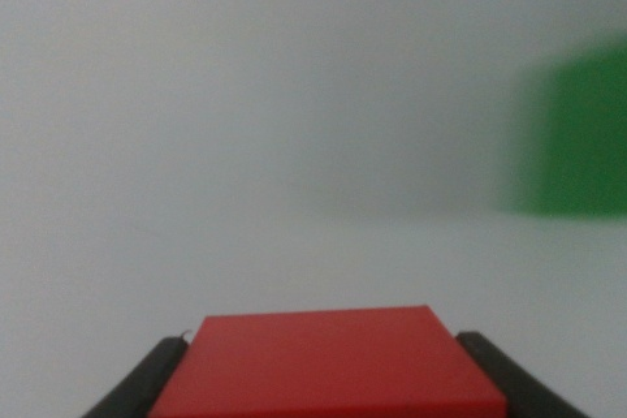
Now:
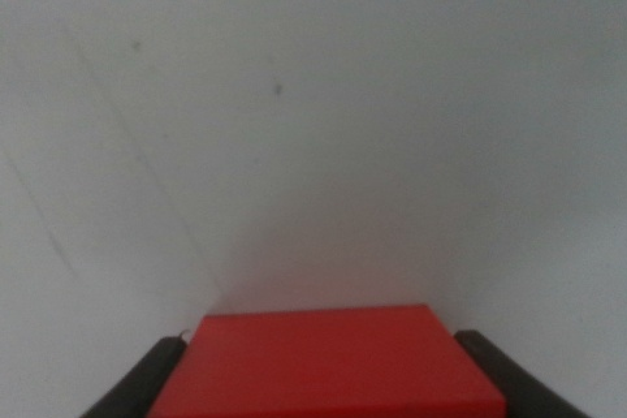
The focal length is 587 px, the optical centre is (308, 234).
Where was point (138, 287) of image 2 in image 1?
out of view
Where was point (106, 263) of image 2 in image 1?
out of view
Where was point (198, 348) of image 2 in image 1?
on the gripper
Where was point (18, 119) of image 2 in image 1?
out of view
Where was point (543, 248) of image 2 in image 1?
out of view
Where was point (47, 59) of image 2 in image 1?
out of view
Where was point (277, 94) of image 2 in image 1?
out of view
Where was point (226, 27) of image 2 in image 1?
out of view
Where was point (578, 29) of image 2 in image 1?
out of view
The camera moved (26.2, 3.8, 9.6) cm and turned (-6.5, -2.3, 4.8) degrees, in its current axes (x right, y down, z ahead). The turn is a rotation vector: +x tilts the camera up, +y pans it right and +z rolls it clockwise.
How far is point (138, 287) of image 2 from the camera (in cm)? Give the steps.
In image 1: out of view, so can't triangulate
Estimated depth ≈ 13.0 cm
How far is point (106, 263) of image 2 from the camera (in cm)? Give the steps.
In image 1: out of view, so can't triangulate
Estimated depth ≈ 12.9 cm
